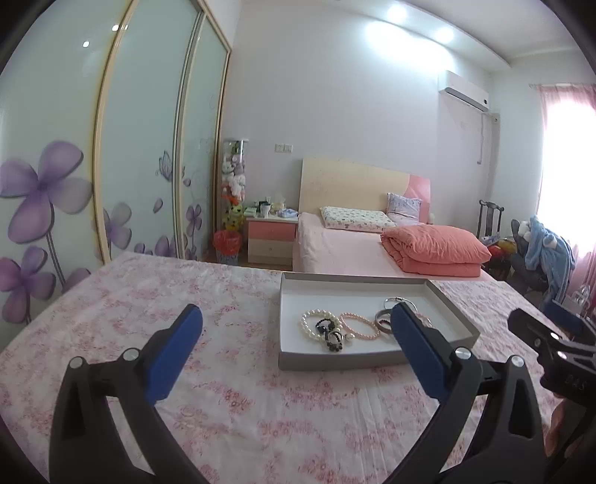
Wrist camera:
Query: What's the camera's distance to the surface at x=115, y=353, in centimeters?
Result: about 20.9 cm
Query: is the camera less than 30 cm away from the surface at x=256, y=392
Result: yes
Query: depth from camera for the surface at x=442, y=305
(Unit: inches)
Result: about 15.0 in
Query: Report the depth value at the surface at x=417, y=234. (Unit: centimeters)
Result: about 128.0 cm
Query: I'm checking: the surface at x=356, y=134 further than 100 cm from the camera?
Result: yes
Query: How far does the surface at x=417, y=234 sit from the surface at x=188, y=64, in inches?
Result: about 75.6 in
